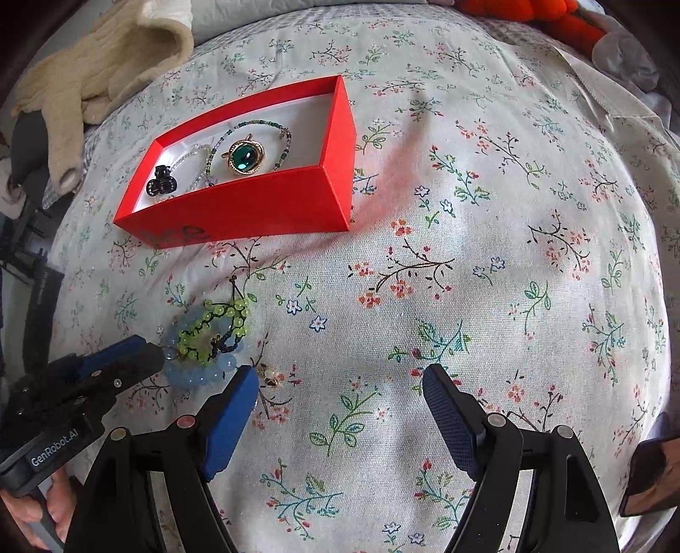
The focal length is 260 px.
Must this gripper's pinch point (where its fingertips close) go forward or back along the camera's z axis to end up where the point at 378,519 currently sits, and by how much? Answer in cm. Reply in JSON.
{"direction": "back", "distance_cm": 2.6}

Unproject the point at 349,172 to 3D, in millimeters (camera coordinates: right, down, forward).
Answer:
(5, -80, 152)

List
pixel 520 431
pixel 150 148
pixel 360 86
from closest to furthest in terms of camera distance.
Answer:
pixel 520 431, pixel 150 148, pixel 360 86

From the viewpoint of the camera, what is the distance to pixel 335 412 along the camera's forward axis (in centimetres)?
12.7

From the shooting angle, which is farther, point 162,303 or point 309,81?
point 162,303

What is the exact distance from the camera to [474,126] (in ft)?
0.523

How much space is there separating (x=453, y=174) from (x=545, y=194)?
0.252ft

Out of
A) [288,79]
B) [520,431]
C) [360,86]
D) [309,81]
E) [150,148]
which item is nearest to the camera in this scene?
[520,431]

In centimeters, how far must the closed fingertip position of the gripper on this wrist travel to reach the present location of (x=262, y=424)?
5.6

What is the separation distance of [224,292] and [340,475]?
0.126 meters

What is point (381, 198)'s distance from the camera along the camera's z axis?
0.156 m

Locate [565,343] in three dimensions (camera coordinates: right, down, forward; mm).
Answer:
(133, 26, 113)

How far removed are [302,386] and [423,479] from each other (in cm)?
8.3

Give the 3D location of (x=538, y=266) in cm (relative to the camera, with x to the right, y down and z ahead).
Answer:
(12.0, -2.0, 12.6)

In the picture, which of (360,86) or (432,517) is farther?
(360,86)

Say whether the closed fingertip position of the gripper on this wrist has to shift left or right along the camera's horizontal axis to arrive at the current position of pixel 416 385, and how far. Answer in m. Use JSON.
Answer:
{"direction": "right", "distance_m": 0.038}

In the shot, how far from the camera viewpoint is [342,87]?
124 millimetres

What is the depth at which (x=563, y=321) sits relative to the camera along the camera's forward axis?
4.56 inches

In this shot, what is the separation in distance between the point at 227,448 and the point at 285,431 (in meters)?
0.058

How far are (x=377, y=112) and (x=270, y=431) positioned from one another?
0.807ft

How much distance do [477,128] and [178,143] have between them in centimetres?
25.4

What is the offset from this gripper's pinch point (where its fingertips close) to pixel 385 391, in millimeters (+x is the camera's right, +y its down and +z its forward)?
(22, 11, 1)

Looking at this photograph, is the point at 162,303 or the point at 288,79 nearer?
the point at 162,303

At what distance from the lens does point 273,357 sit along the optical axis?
5.60 inches

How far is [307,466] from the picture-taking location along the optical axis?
0.118 meters

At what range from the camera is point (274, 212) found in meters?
0.135

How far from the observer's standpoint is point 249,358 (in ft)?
0.476
